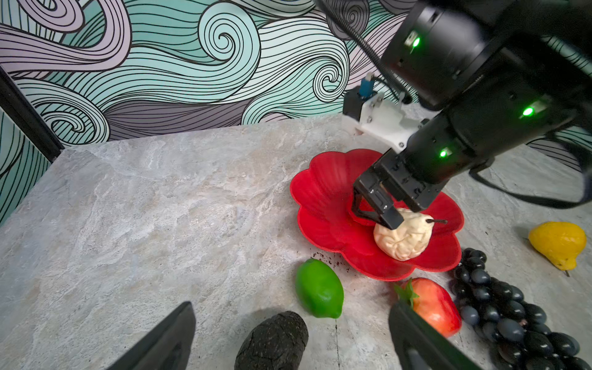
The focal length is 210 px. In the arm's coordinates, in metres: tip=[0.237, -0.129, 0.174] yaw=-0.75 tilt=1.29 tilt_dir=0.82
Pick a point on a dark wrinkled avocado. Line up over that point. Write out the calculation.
Dark wrinkled avocado: pixel (272, 341)
Going straight down, the gripper lands: below the picture
Error right in the picture ≈ -0.014 m
Error up in the picture ≈ 0.017 m
Picture right, in the arm's axes = (cos(yaw), sin(yaw)) = (cos(-0.75), sin(-0.75)) = (0.732, -0.682)
Picture up, in the arm's axes = (-sin(yaw), cos(yaw)) = (0.682, 0.732)
Move = error right × picture right + error up × picture up = -0.014 × (0.732, -0.682) + 0.017 × (0.682, 0.732) = (0.001, 0.022) m
New position = tip + move = (0.237, -0.129) + (0.001, 0.022) = (0.238, -0.107) m
Length of the move = √(0.001² + 0.022²) = 0.022 m
Lined up before moving (within 0.02 m)? 0.022 ≥ 0.02, so no
